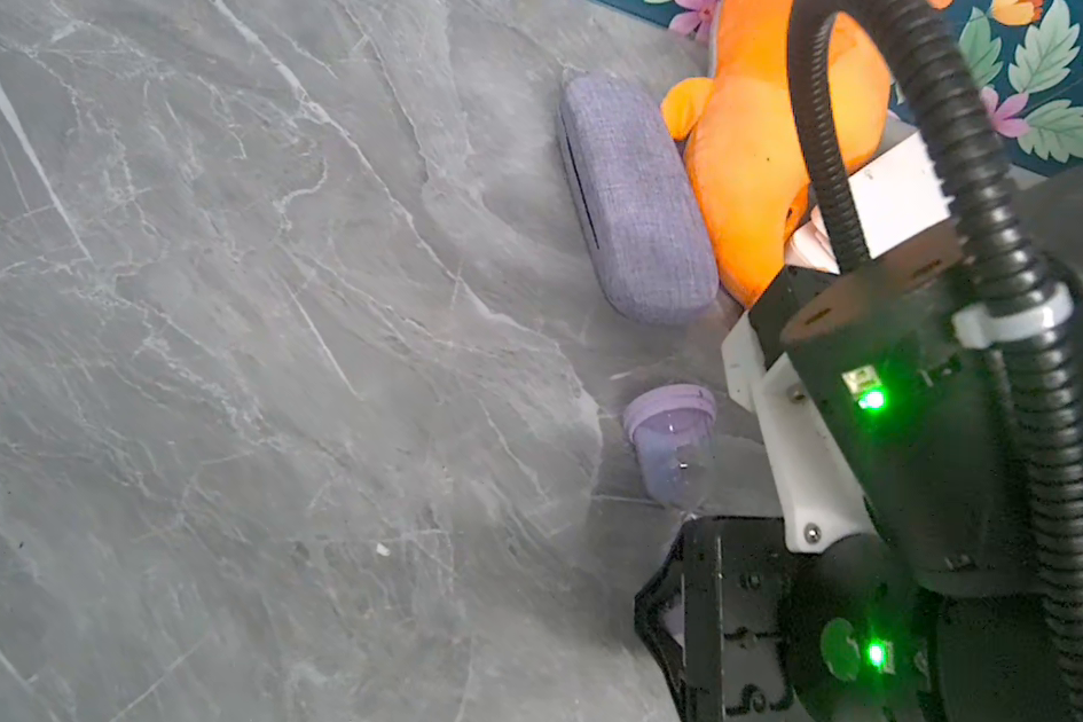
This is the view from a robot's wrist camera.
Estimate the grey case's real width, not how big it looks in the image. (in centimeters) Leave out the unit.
6.2
